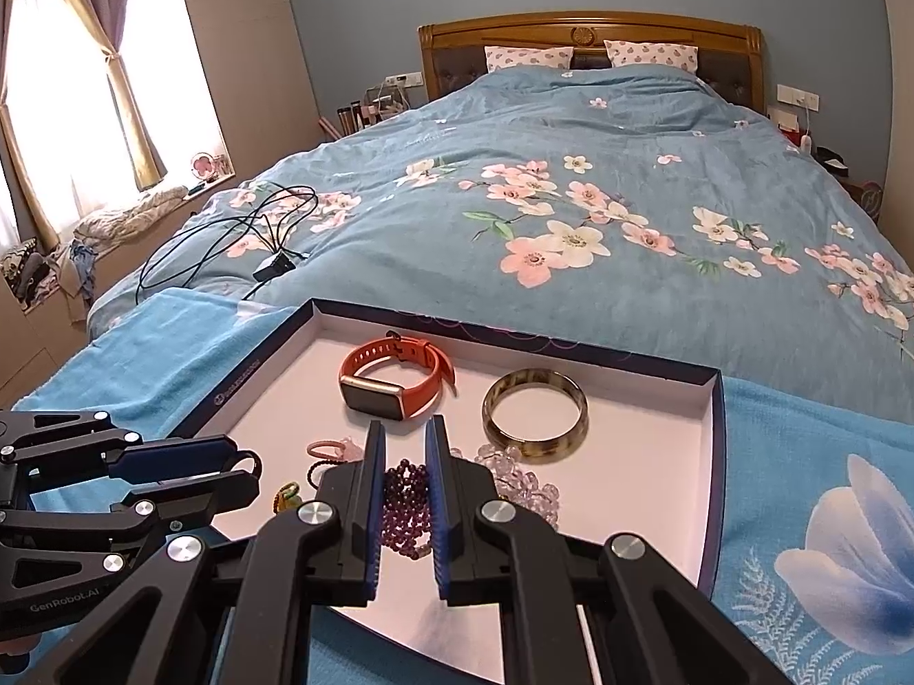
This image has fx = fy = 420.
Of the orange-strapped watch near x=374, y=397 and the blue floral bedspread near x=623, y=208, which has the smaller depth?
The orange-strapped watch.
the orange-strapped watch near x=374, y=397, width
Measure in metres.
0.067 metres.
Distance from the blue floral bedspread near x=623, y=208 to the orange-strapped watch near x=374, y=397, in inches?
22.9 inches.
